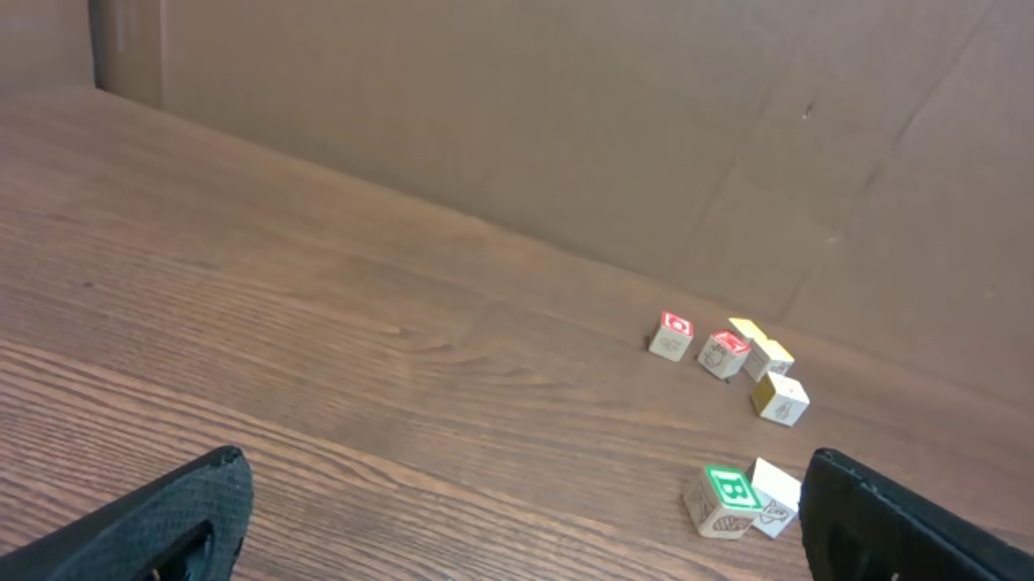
[request] If the whitish block at (722,502) is ranked as more distant from the camera than the white block at (672,336), is that ranking correct or wrong? Answer in JSON.
[reply] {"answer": "wrong"}
[request] In a horizontally flipped, selfie-style version of this photo, is the whitish block at (722,502) on the right or left? Answer in JSON.
[reply] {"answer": "left"}
